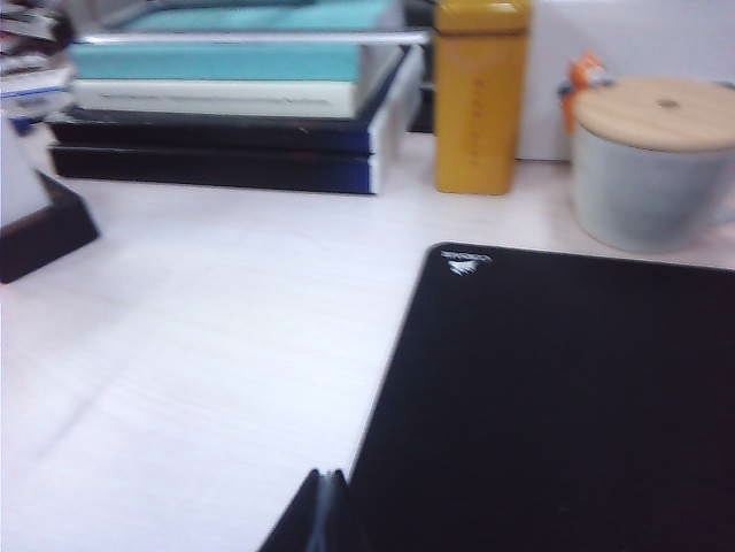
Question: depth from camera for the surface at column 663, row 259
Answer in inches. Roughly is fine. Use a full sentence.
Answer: The camera sees the surface at column 663, row 259 at a depth of 13 inches.

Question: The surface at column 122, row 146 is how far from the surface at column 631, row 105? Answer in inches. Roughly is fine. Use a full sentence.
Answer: The distance of the surface at column 631, row 105 from the surface at column 122, row 146 is about 16 inches.

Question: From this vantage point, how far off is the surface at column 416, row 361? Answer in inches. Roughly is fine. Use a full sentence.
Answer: From the lens, the surface at column 416, row 361 is about 10 inches away.

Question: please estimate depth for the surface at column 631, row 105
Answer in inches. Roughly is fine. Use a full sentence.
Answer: From the viewpoint of this photo, the surface at column 631, row 105 is 12 inches away.

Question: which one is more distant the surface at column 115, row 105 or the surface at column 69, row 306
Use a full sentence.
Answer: In terms of distance to the camera, between the surface at column 115, row 105 and the surface at column 69, row 306 the larger belongs to the surface at column 115, row 105.

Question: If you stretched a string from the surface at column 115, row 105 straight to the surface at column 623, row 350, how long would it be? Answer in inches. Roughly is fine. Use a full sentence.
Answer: The surface at column 623, row 350 lies at a distance from the surface at column 115, row 105 of about 18 inches.

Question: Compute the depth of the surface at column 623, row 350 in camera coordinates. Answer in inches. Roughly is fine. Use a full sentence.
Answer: The camera is separated from the surface at column 623, row 350 by 10 inches.

